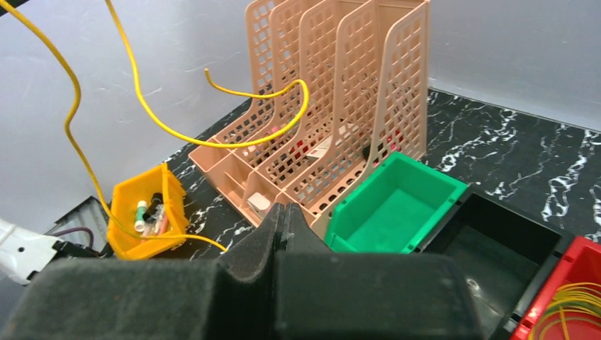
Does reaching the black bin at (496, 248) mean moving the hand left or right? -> right
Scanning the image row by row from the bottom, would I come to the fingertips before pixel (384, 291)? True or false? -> false
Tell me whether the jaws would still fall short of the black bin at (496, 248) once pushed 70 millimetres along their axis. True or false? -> true
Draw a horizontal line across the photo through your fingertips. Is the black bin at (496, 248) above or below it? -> below
